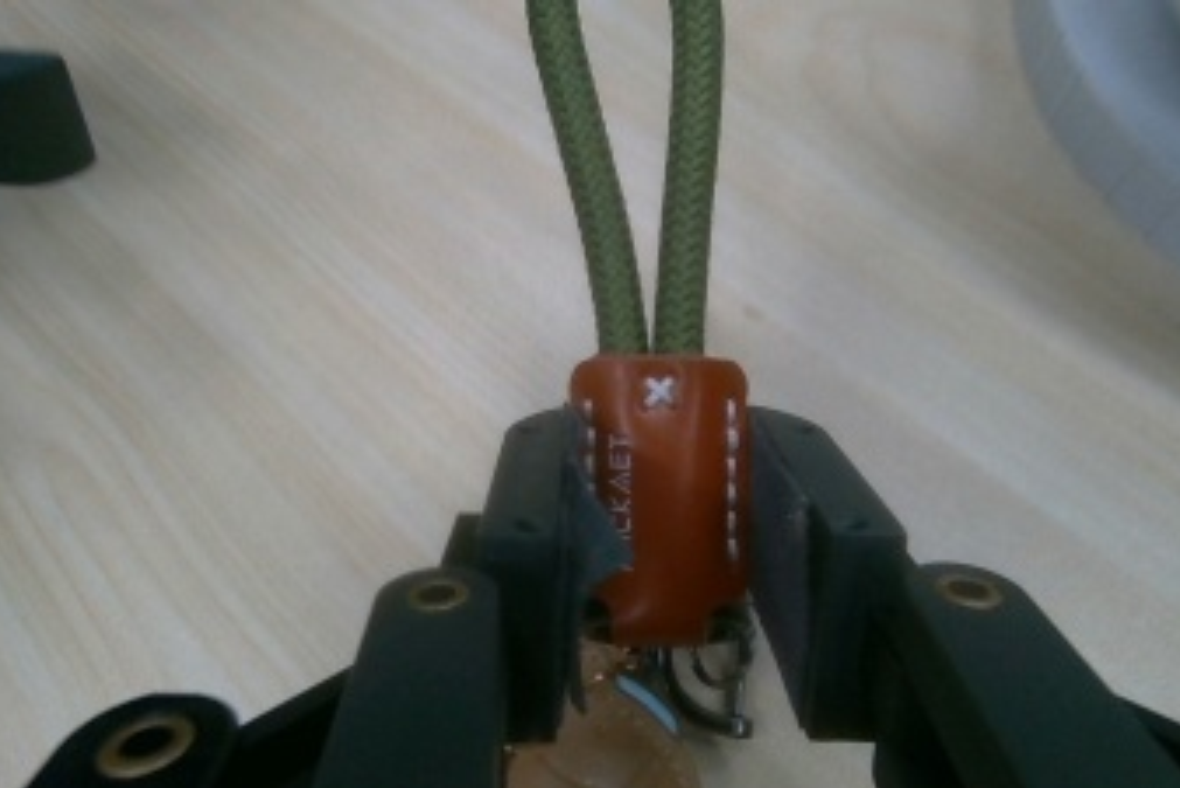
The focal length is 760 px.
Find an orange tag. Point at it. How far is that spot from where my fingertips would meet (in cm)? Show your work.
Where the fingertips would meet: pixel (650, 464), depth ~ 11.2 cm
Orange tag: pixel (660, 404), depth ~ 8.4 cm
Forward = object depth - fingertip depth = 8.4 - 11.2 = -2.8 cm
Right of the fingertips ~ -0.1 cm
Down from the fingertips ~ -0.8 cm
Distance = sqrt(forward**2 + right**2 + down**2) = sqrt((-2.8)**2 + (-0.1)**2 + (-0.8)**2) = 2.9 cm
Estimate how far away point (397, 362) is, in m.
0.166
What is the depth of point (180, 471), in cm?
16.5
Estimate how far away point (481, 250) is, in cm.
17.1
